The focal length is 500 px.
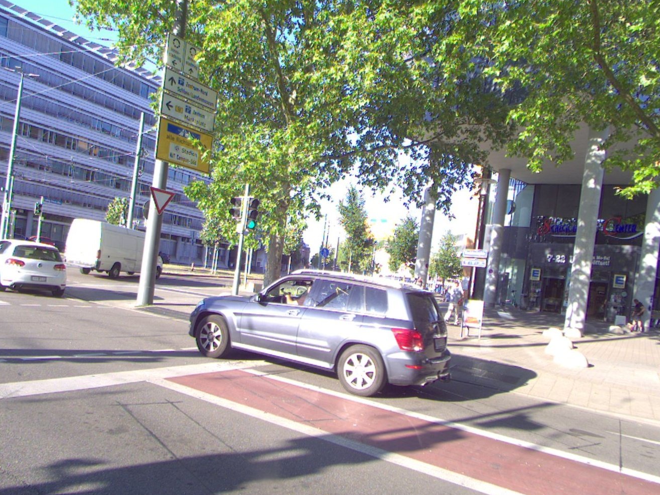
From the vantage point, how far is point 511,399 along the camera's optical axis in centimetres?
797

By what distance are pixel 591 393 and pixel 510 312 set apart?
2429 cm

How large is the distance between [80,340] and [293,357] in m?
3.80

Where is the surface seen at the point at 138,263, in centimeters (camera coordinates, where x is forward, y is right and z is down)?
(2617, -1024, 80)

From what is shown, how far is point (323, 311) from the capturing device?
7429 mm

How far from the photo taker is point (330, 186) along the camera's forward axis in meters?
15.5

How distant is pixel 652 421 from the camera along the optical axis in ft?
25.0

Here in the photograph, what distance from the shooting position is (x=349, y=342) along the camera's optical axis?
22.9 feet

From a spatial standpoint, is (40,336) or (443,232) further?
(443,232)

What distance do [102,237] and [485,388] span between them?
1978 centimetres

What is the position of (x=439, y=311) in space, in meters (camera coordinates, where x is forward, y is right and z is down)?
(6.93, 1.52, 0.86)

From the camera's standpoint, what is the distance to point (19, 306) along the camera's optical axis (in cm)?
1114

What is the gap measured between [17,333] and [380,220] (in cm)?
4351

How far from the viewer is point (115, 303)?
14.6 meters

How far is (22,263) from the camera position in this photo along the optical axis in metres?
13.2

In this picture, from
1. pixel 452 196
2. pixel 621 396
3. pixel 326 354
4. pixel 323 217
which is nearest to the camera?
pixel 326 354

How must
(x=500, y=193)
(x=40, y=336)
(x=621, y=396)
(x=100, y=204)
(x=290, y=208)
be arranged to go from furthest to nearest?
1. (x=100, y=204)
2. (x=500, y=193)
3. (x=290, y=208)
4. (x=621, y=396)
5. (x=40, y=336)

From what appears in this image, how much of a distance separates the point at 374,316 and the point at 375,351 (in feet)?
1.58

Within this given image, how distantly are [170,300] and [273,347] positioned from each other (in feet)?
33.9

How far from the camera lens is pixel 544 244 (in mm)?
35407

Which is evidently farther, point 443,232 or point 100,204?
point 100,204

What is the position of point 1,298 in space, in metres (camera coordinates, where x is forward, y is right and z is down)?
(12.02, -8.23, 1.23)
